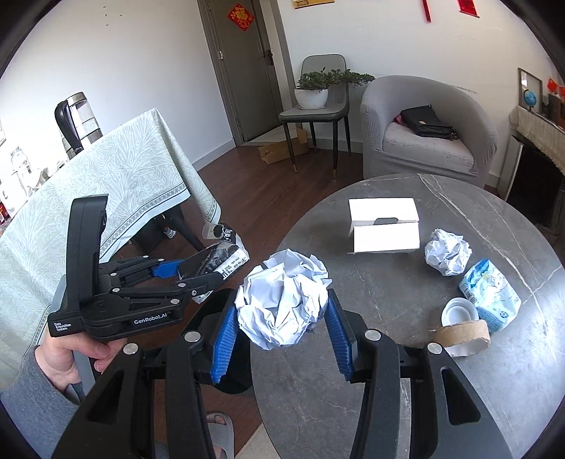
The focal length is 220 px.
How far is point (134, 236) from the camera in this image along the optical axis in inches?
40.82

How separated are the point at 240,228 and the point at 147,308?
1039 millimetres

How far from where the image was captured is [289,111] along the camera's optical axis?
1272 mm

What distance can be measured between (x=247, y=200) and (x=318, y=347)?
4.122 feet

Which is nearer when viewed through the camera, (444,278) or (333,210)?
(444,278)

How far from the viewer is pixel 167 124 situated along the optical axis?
1.55 metres

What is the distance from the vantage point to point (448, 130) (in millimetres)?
788

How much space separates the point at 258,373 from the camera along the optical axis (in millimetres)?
156

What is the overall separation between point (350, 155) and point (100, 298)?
1.77m

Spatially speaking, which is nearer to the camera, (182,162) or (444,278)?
(444,278)

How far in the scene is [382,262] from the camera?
0.21 metres

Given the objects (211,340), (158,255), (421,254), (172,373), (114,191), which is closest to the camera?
(172,373)

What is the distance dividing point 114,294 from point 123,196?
457mm

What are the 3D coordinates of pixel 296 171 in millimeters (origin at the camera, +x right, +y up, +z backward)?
(102, 481, -1511)

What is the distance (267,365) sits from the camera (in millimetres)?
160

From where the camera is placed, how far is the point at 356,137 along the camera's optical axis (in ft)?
4.95

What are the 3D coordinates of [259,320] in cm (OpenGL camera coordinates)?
(-1.1, -4.0, -10.2)

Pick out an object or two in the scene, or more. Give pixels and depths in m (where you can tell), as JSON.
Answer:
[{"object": "blue-and-white wrapper", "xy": [491, 293]}, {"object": "white cap", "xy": [459, 311], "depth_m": 0.147}, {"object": "cardboard tape core", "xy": [463, 335]}, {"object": "folded white card box", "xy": [385, 226], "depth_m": 0.199}, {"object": "big crumpled paper ball", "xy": [283, 300], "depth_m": 0.106}]
